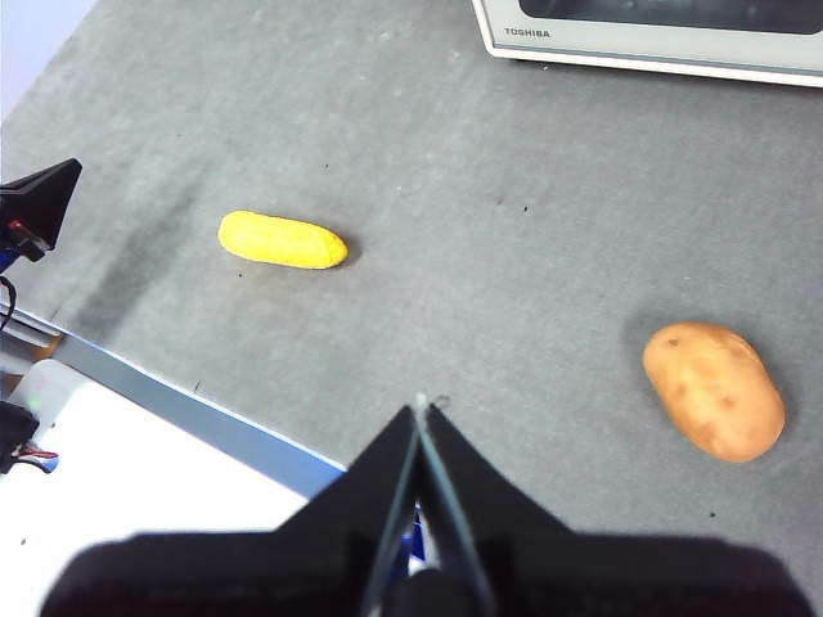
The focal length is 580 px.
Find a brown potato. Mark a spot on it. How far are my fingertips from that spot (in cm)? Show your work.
Where the fingertips would meet: at (421, 418), depth ≈ 13.4 cm
Brown potato: at (714, 390), depth ≈ 33.6 cm
Ahead = object depth − fingertip depth = 33.6 − 13.4 = 20.2 cm
Right of the fingertips ≈ 16.9 cm
Down from the fingertips ≈ 2.2 cm
Total distance = √(ahead² + right² + down²) = √(20.2² + 16.9² + 2.2²) = 26.4 cm
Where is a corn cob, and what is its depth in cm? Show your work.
Location: (282, 242)
Edge pixels: (278, 265), (287, 218)
Size in the image = √((287 − 278)² + (265 − 218)²) = 48 px
Physical size ≈ 4.3 cm
Distance = focal length × physical size / size in the image = 580 × 4.3 / 48 = 52.0 cm
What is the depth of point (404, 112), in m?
0.582
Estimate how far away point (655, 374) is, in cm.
36.9
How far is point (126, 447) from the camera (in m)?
0.517
